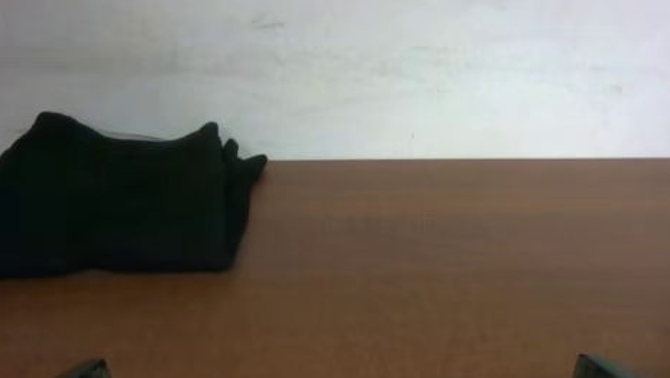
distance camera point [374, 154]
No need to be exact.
Approx. 641mm
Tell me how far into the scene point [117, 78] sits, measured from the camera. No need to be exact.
Approx. 584mm
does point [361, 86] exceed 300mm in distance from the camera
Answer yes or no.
Yes
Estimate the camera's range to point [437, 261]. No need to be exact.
Approx. 431mm
